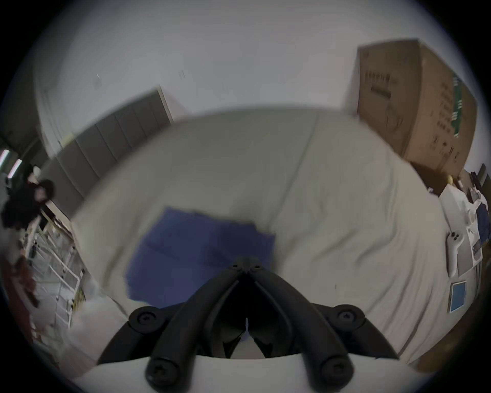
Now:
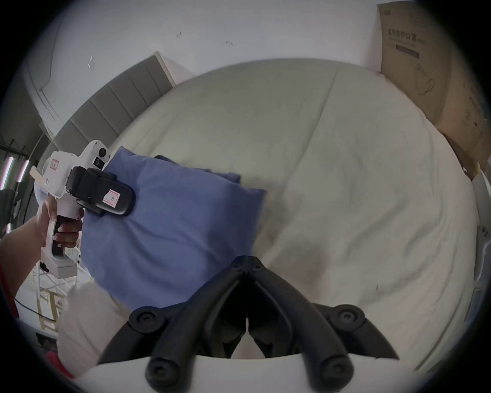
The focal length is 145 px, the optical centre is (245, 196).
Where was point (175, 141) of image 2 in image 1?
[183, 182]
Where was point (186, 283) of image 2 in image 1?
hidden
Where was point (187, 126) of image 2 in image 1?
[192, 168]
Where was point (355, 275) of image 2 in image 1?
[324, 277]
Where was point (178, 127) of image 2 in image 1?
[184, 168]
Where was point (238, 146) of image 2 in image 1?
[238, 192]
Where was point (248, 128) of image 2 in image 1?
[245, 176]
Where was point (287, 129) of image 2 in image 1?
[274, 177]
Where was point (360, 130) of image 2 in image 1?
[330, 173]
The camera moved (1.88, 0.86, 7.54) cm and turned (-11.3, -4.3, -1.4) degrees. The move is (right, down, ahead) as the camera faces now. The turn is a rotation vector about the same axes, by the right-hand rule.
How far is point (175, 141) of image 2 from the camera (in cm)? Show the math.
Same point in image 1: (183, 182)
Lens distortion: too large to triangulate
Estimated depth ≈ 27.4 cm
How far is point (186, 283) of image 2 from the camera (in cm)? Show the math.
Same point in image 1: hidden, so can't triangulate
Estimated depth ≈ 11.8 cm
